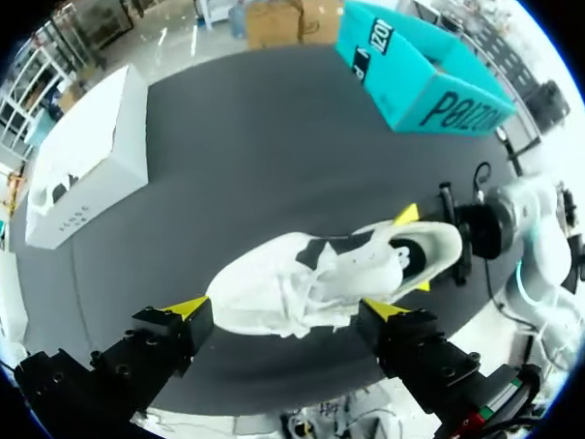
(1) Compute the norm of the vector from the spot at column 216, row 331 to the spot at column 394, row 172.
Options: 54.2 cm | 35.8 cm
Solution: 35.8 cm
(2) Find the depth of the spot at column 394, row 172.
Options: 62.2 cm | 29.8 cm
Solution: 29.8 cm
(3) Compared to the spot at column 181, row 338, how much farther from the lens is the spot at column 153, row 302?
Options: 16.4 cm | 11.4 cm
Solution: 16.4 cm
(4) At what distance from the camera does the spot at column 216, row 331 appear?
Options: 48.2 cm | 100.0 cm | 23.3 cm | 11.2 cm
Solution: 23.3 cm
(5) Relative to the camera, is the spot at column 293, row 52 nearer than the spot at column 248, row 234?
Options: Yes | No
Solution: No
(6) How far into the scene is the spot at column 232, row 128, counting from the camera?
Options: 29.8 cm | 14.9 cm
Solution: 29.8 cm
